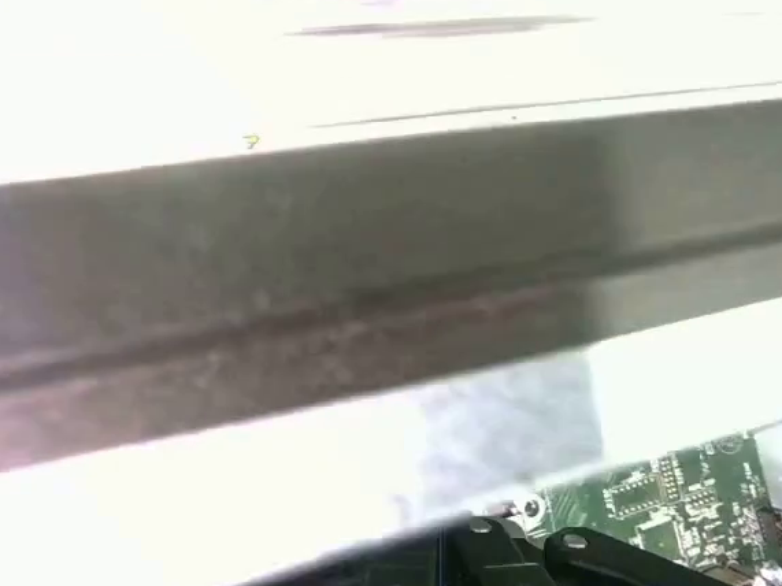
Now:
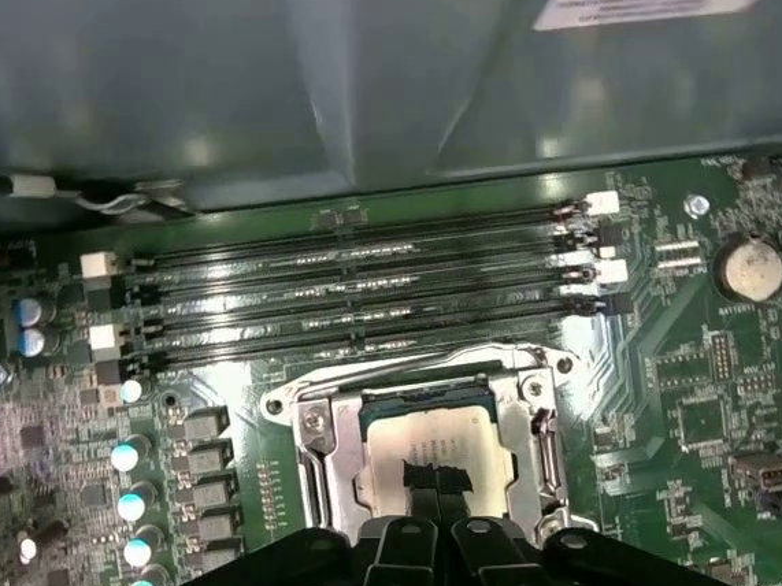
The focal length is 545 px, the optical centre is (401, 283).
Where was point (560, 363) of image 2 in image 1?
[527, 506]
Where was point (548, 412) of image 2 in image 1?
hidden
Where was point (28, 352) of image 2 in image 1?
out of view
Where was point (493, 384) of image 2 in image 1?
hidden
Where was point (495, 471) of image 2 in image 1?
out of view
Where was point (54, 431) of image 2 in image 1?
out of view
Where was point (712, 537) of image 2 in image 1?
out of view
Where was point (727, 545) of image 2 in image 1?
out of view
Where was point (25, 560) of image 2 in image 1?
out of view
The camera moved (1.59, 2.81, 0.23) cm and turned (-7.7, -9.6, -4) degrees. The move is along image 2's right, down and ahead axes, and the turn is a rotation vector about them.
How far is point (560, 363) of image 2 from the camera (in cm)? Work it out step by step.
In image 1: (527, 506)
Lens distortion: small
With the camera's turn undone = (527, 506) rotated by (7.7, 9.6, 4) degrees = (606, 445)
Shift in y = 445 - 363 = 82 px
Pixels from centre = 445 - 283 = 162 px
Depth = (focal length · move down - pixels from centre · move ahead) / shift = (545 · 2.81 - 162 · 0.23) / 82 = (1531.45 - 37.26) / 82 = 1494.19 / 82 = 18.2 cm
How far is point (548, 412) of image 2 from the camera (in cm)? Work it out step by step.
In image 1: hidden, so can't triangulate
Estimated depth ≈ 17.3 cm
